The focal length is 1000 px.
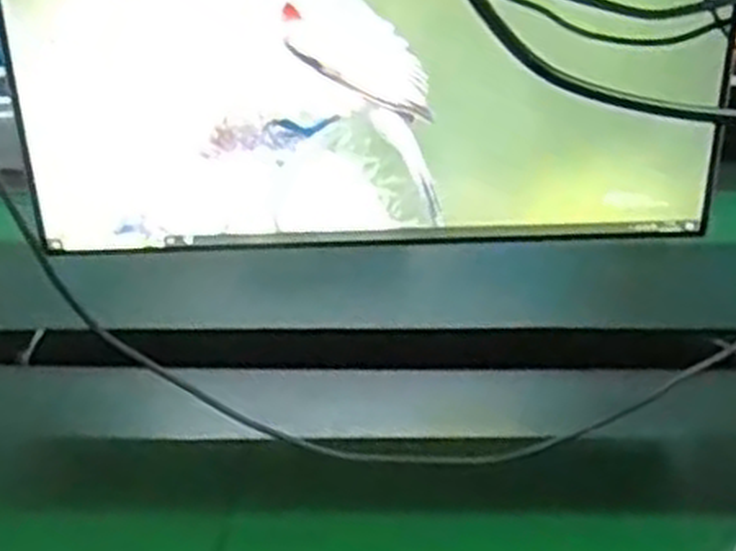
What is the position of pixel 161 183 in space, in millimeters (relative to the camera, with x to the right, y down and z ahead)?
(-148, -66, 710)

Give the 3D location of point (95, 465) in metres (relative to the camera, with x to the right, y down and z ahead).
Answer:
(-0.185, 0.128, 0.686)

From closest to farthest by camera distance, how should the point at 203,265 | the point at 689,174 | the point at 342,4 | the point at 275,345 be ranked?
the point at 342,4, the point at 689,174, the point at 275,345, the point at 203,265

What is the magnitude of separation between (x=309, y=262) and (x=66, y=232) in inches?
13.53

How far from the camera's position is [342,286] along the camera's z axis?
1048 millimetres

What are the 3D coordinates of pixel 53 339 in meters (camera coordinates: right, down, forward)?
(-0.256, 0.052, 0.816)

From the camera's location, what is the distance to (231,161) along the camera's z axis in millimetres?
701

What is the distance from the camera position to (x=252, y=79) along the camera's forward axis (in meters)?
0.671

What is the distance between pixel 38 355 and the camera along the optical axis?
2.554 ft

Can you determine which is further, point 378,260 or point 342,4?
point 378,260

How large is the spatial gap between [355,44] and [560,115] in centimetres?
14.8

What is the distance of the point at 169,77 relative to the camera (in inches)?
26.48

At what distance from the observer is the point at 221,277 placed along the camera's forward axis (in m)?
1.007

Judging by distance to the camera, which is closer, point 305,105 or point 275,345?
point 305,105

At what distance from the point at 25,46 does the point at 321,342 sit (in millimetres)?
347

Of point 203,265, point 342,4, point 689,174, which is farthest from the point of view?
point 203,265

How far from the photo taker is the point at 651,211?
726 mm

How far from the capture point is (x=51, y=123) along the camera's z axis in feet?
2.259

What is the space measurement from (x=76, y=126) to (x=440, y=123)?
0.254 m

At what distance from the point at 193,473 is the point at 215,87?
10.25 inches

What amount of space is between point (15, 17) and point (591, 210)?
0.418m

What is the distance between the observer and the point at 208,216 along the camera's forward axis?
721 mm

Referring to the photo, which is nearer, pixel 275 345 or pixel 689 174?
pixel 689 174
